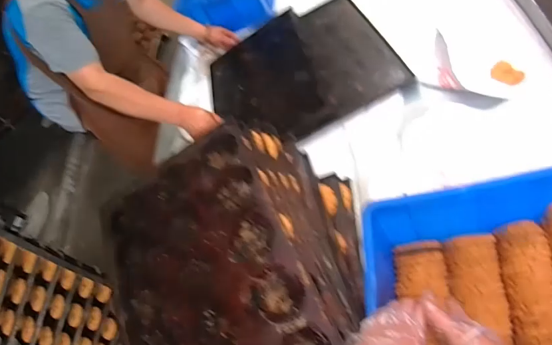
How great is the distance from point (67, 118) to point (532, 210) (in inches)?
52.92

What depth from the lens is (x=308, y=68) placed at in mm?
1227

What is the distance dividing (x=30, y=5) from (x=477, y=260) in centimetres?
117.7

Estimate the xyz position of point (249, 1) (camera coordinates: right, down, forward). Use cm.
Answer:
(-11.4, -65.9, 148.9)

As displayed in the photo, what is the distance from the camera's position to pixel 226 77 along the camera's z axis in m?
1.431

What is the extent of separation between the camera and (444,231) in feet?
2.341

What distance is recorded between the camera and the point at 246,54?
4.711 feet

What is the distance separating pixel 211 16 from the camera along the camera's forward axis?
146.7 cm

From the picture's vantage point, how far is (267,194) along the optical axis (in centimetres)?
78.3

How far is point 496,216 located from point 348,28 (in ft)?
2.698

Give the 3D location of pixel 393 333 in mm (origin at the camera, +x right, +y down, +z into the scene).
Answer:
(153, 212, 495)

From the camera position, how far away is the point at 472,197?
63.8 centimetres

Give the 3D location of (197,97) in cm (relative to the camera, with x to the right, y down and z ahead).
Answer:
(-27.9, -26.4, 141.2)

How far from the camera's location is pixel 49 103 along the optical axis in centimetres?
121.3

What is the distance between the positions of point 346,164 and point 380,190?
0.146 m

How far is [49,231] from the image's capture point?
233.6cm

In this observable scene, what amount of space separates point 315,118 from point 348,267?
0.452m
